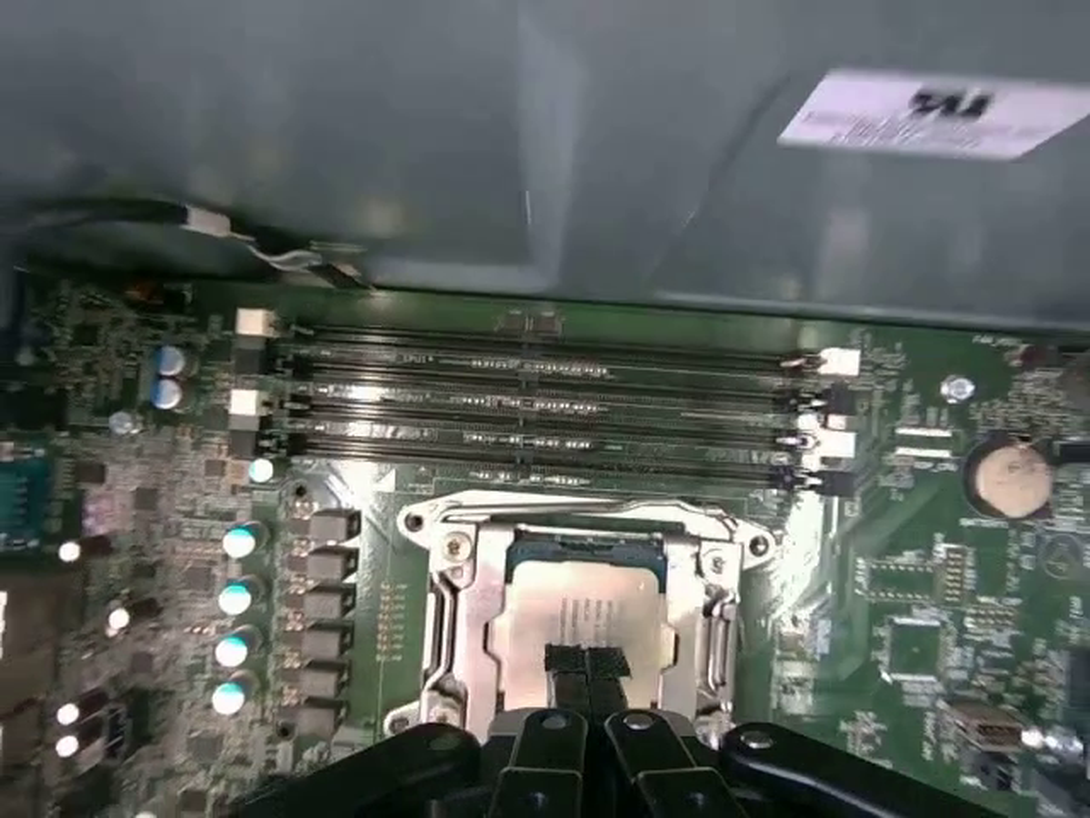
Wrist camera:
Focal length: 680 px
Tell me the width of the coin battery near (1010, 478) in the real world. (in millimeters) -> Close to 20 millimeters.
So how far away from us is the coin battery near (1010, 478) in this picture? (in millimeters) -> 180 millimeters.
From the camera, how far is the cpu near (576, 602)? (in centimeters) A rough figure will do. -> About 18 centimeters.
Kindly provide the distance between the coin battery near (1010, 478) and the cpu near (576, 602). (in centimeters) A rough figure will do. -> Close to 12 centimeters.
